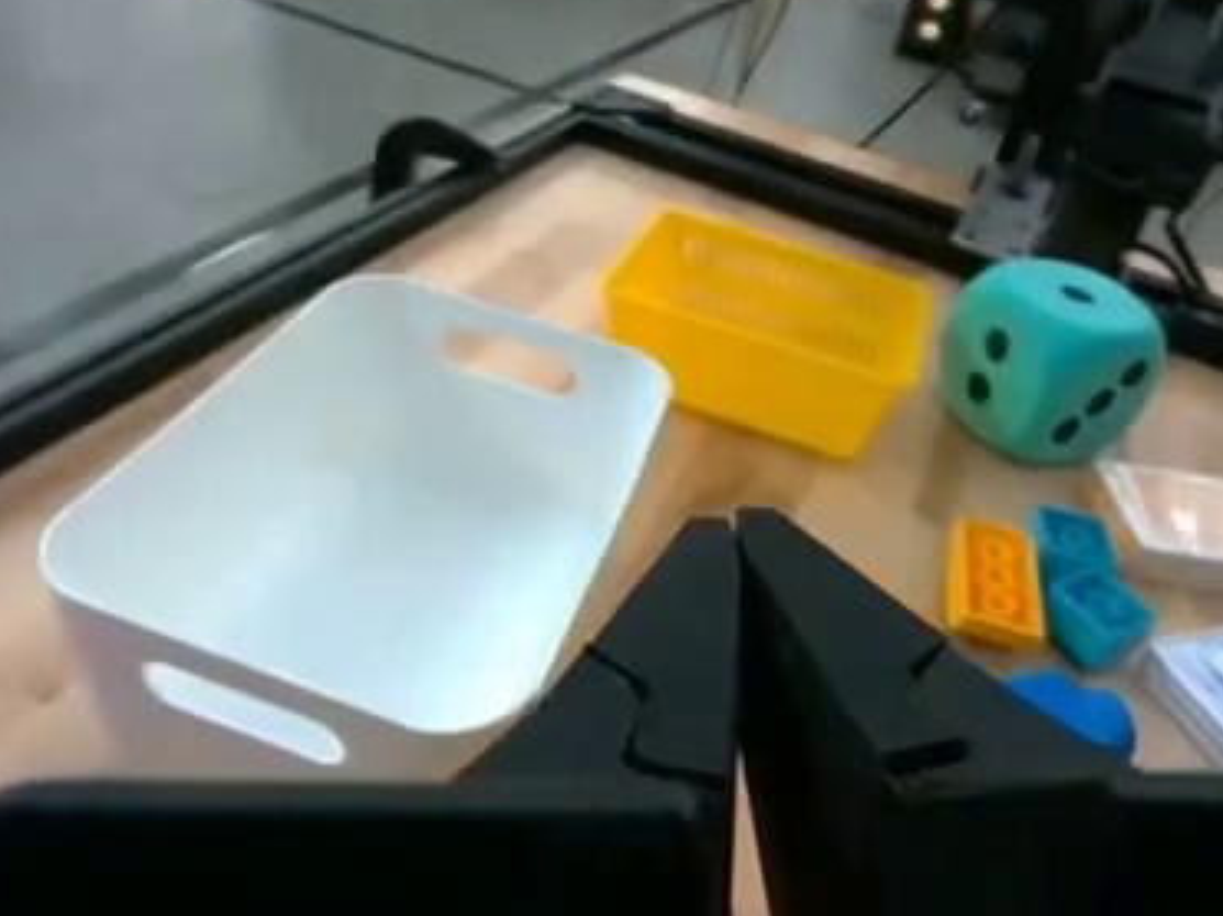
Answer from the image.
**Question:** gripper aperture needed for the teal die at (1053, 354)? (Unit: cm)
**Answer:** Roughly 10.5 cm.

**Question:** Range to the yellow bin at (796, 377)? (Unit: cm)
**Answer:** About 49.7 cm from the camera.

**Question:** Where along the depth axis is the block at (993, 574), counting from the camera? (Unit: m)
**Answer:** Depth: 0.437 m.

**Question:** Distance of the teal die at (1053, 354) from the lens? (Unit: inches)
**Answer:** 20.2 in or so.

